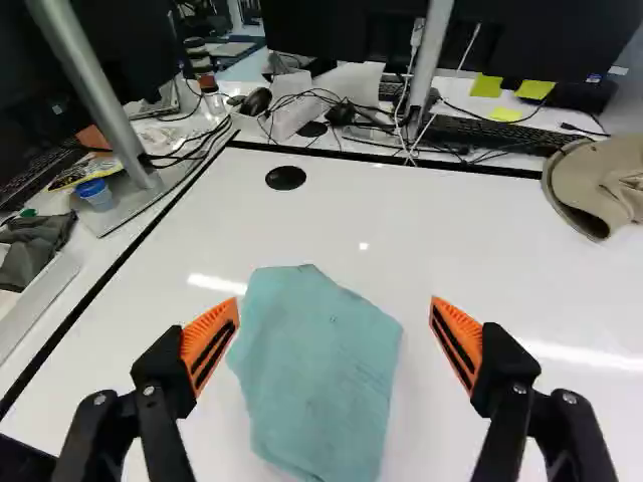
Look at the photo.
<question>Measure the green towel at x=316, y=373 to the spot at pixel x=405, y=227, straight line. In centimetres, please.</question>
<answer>About 28.4 centimetres, straight-line.</answer>
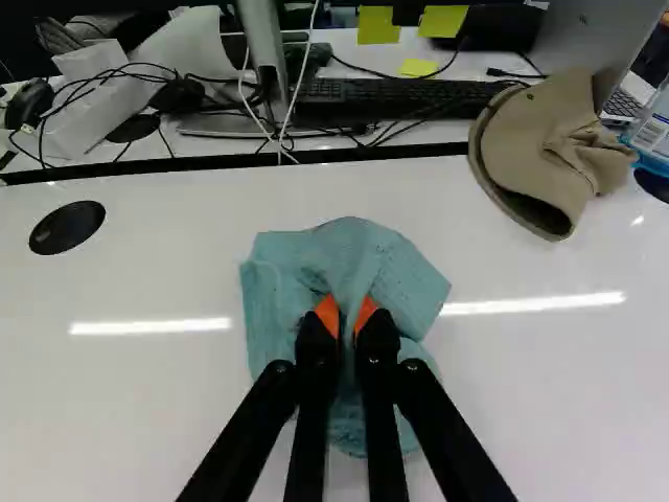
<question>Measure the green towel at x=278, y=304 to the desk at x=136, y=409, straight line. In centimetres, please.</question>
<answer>About 14.4 centimetres, straight-line.</answer>
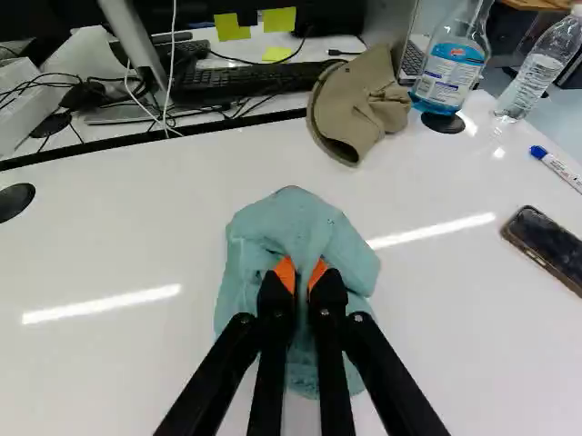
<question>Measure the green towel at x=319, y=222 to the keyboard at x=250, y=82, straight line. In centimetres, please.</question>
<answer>About 46.6 centimetres, straight-line.</answer>
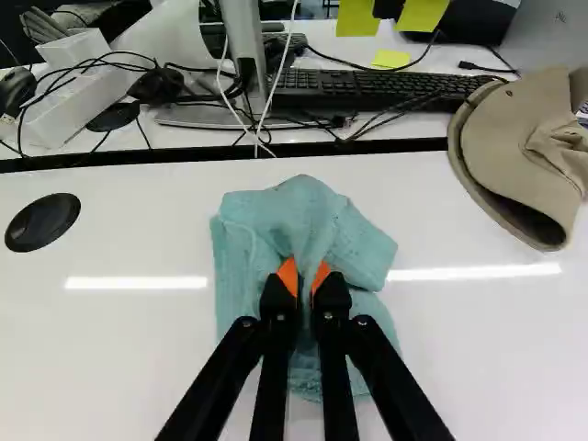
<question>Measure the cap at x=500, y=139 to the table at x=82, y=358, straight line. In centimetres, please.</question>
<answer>About 55.7 centimetres, straight-line.</answer>
